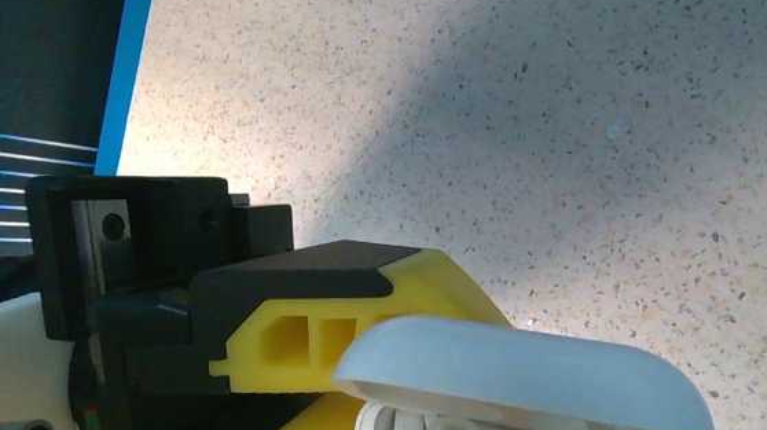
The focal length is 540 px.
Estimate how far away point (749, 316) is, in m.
0.244
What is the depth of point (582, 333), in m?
0.288
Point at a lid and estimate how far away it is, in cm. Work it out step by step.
Location: (606, 396)
Opposite edges: (345, 352), (708, 412)
Apparent size = √((708 − 345)² + (412 − 352)²) = 368 px
Real size ≈ 5.5 cm
Distance from the camera = focal length × real size / apparent size = 540 × 5.5 / 368 = 8.1 cm
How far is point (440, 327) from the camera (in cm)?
8.4
